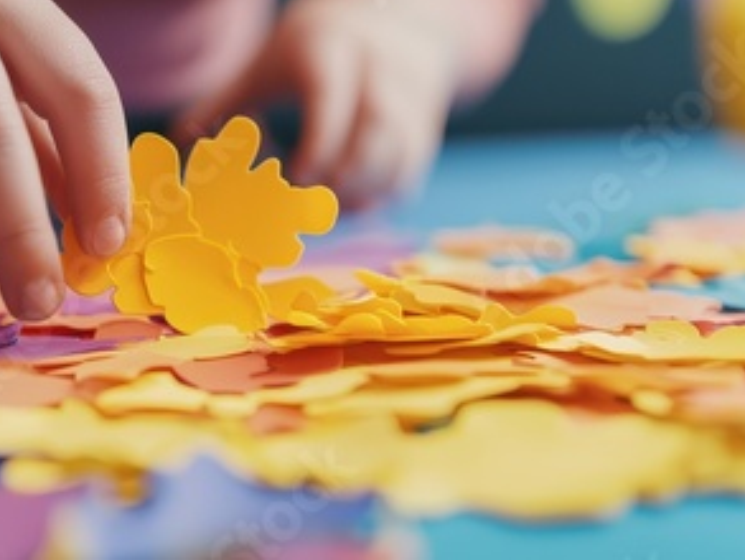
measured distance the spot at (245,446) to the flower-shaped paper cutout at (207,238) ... 0.08 meters
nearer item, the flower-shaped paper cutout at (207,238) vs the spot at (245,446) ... the spot at (245,446)
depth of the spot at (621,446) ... 0.32 meters
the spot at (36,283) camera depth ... 0.37 meters
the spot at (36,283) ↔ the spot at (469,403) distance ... 0.07 meters
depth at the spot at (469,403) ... 0.34 meters
